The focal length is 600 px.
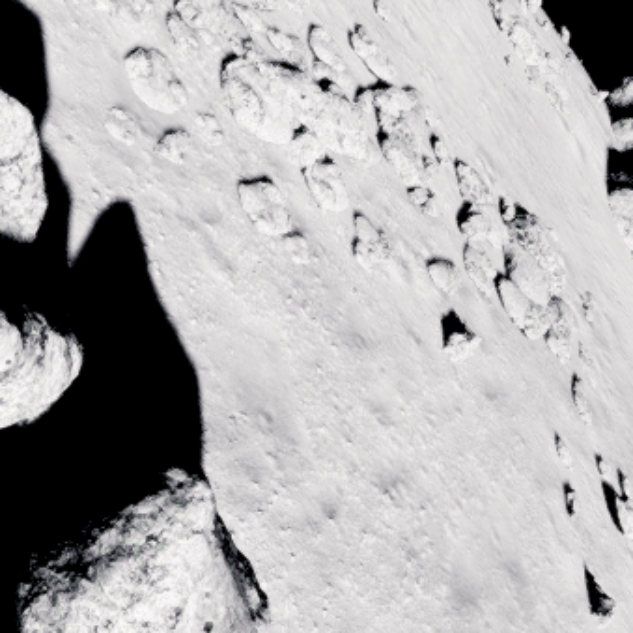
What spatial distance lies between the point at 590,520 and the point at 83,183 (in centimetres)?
1279

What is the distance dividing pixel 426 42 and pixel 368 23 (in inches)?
109

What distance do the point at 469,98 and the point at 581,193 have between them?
276 inches

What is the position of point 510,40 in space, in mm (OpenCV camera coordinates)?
(6324, -9346, 22586)

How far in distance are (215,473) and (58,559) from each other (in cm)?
323

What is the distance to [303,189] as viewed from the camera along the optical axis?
33.1 feet

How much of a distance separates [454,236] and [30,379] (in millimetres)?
11510

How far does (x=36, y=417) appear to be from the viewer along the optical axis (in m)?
4.43

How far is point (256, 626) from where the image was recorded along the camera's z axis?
415 cm

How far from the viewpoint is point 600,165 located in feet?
83.6

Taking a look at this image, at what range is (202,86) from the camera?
357 inches

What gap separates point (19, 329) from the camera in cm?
320

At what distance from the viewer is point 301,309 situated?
29.2ft

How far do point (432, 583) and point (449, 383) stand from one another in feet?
12.1

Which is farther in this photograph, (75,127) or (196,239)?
(196,239)

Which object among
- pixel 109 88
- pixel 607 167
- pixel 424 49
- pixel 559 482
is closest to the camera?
pixel 109 88

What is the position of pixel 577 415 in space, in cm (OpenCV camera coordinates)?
(604, 242, 1557)

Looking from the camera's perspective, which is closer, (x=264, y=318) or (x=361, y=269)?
(x=264, y=318)

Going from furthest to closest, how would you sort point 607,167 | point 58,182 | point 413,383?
point 607,167 → point 413,383 → point 58,182

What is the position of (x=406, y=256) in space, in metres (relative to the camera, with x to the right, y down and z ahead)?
(1.58, -1.09, 11.89)

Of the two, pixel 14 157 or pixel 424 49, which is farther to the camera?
pixel 424 49

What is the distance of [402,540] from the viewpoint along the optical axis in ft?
28.4

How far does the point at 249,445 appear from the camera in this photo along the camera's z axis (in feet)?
23.2
